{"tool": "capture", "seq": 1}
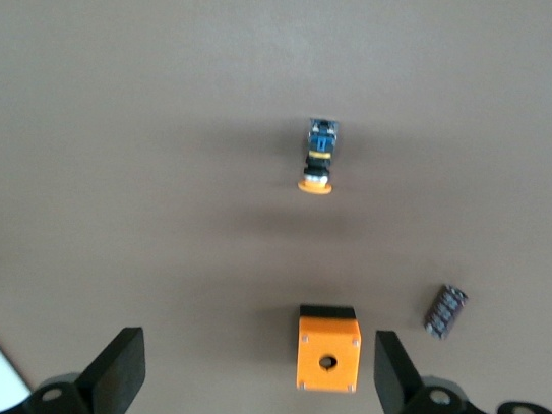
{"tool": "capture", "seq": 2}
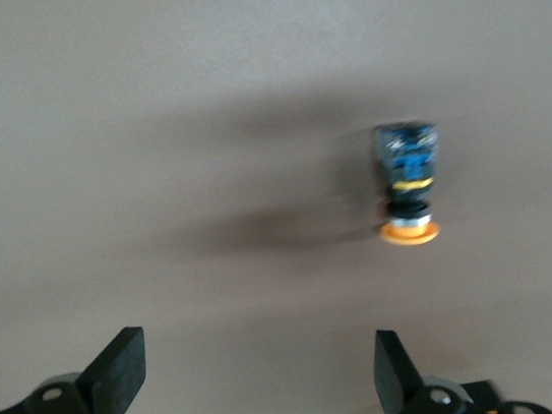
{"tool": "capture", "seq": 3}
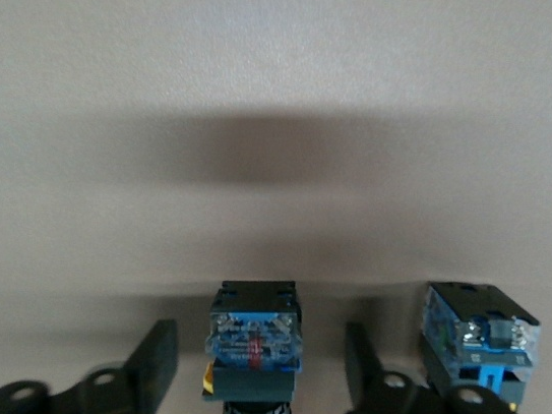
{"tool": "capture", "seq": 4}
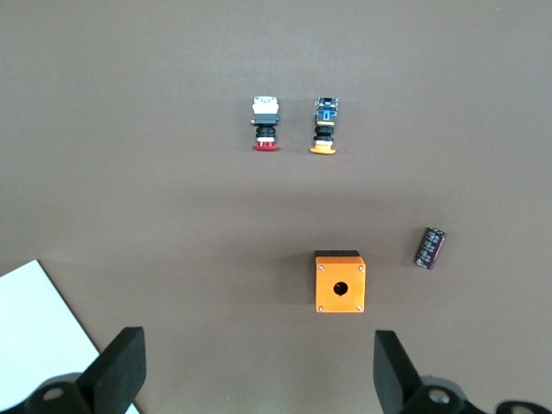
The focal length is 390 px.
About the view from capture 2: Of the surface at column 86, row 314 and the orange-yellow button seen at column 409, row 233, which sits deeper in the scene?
The surface at column 86, row 314
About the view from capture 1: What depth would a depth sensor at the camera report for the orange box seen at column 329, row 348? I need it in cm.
Around 46.5 cm
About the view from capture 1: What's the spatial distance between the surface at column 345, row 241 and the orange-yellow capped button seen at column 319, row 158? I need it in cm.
Around 12.0 cm
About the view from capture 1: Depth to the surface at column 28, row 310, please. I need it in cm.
Around 54.4 cm
